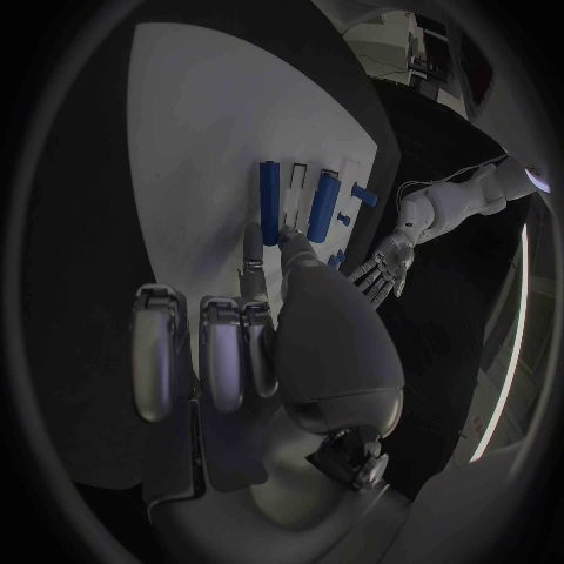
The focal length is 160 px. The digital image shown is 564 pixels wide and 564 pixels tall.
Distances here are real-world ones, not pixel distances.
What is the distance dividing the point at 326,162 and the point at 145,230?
193 mm

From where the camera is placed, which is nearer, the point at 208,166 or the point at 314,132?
the point at 208,166

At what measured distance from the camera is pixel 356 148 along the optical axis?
202mm

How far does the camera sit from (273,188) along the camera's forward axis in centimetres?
11.0

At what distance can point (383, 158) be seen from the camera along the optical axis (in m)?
0.318

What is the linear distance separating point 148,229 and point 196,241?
0.036 meters

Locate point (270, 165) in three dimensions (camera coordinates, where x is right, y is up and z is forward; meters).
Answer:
(-0.006, 0.066, 0.101)

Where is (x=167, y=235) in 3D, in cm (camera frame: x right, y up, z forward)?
(-7.5, 2.5, 8.9)

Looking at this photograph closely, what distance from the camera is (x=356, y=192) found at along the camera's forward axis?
9.03 inches

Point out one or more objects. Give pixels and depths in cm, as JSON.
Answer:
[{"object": "board", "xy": [201, 131], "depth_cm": 7.3}, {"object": "block", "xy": [323, 203], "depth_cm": 15.6}, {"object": "narrow blue bar", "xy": [268, 203], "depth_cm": 11.6}]

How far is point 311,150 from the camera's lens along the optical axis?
0.145 meters

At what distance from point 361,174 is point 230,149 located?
257 mm

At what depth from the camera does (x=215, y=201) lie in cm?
10.4

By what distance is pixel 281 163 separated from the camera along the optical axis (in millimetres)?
128

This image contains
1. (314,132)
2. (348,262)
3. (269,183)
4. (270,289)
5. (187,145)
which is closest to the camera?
(187,145)

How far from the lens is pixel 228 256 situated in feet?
0.446

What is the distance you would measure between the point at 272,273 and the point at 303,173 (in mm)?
99

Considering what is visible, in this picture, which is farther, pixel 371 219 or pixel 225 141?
pixel 371 219
